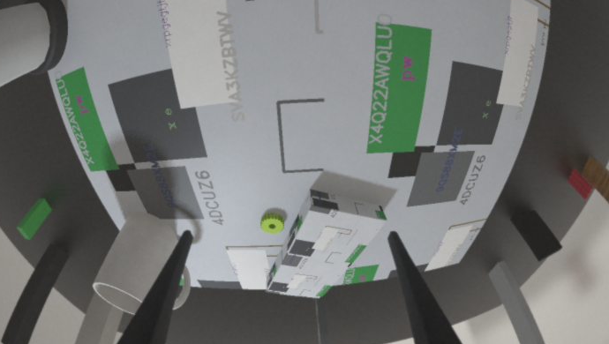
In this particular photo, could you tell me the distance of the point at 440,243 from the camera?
1.143ft

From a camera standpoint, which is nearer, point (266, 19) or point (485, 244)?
point (266, 19)

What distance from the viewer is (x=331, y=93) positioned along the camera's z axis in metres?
0.20

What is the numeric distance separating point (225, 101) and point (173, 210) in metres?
0.16

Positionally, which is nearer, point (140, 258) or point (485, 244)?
point (140, 258)

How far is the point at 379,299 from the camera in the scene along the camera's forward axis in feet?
7.31

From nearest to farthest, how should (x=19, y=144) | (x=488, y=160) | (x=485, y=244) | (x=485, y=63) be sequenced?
1. (x=485, y=63)
2. (x=488, y=160)
3. (x=19, y=144)
4. (x=485, y=244)

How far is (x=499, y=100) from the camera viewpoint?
0.689 ft

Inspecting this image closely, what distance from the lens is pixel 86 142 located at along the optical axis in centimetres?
20.3

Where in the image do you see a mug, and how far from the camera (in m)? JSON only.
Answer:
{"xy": [138, 262], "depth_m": 0.215}

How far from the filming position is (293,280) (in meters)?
0.32

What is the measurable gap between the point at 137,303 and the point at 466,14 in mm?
489

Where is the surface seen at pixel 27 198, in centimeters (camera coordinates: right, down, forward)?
(-258.2, 26.8, 121.4)

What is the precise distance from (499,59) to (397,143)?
0.15 m

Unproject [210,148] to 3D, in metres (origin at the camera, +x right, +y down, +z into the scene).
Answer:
(-0.091, -0.023, 0.224)

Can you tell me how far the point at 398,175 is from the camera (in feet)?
0.85

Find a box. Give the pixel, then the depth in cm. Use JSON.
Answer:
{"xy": [323, 243], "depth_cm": 27.6}

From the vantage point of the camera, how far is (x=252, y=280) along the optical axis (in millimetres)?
364

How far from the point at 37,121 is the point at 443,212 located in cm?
202.3

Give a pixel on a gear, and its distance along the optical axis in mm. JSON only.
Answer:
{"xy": [272, 223], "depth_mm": 274}
